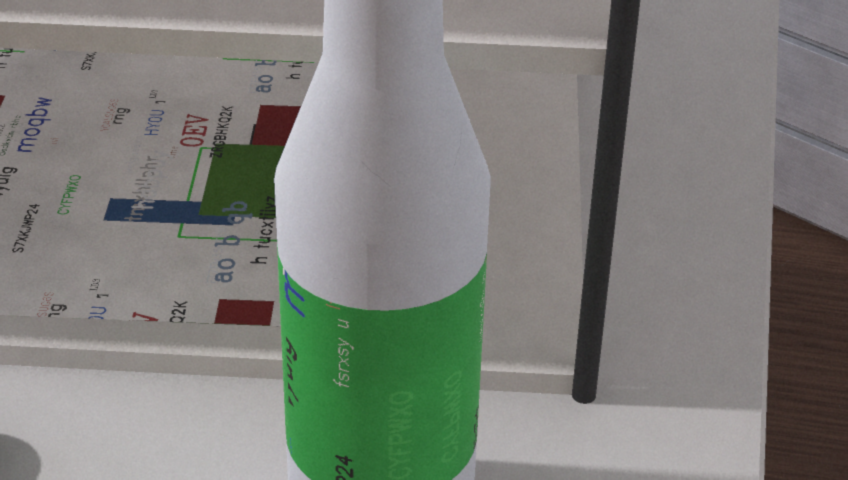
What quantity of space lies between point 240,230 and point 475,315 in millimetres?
198

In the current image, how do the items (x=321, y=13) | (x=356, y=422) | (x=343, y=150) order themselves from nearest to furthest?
(x=343, y=150) → (x=356, y=422) → (x=321, y=13)

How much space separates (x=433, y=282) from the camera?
17.77 inches

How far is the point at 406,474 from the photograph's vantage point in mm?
493

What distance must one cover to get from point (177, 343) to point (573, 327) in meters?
0.144

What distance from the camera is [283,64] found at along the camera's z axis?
0.749m

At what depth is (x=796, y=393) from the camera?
5.813 feet

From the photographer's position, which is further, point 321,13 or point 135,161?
point 135,161

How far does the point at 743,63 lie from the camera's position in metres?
0.776

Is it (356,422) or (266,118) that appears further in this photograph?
(266,118)

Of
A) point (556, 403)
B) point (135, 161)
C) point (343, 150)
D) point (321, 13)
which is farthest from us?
point (135, 161)

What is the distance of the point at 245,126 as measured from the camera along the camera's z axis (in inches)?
27.92

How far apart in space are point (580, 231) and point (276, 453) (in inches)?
6.34

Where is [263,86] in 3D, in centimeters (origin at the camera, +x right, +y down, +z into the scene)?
(-7.1, -6.8, 73.4)

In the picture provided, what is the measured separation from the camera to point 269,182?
2.223ft

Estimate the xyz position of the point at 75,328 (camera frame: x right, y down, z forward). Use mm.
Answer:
(-127, 32, 604)

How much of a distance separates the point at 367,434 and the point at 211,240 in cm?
18.6

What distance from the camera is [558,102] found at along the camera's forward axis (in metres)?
0.729

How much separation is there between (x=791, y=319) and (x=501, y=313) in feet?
4.303

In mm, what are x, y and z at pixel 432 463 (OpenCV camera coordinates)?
(3, 67, 495)

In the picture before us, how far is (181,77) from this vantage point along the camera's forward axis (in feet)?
2.424

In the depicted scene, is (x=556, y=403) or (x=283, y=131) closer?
(x=556, y=403)

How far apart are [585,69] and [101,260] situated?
221 millimetres
